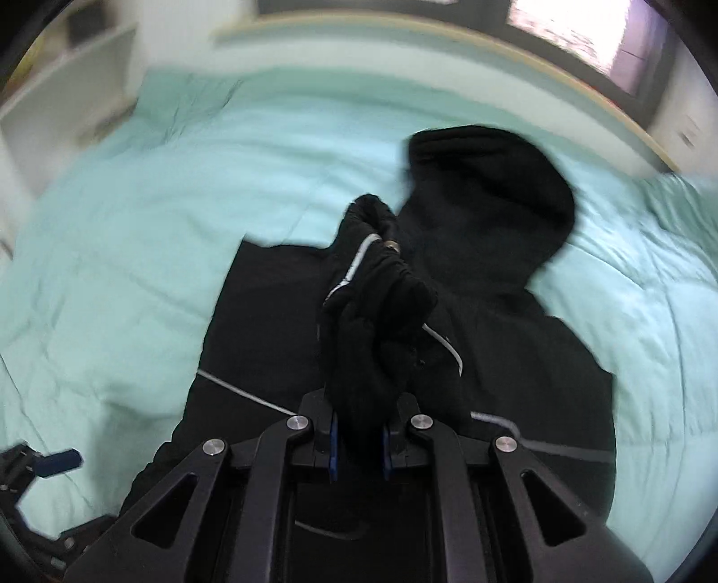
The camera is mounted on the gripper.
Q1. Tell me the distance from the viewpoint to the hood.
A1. 14.2in

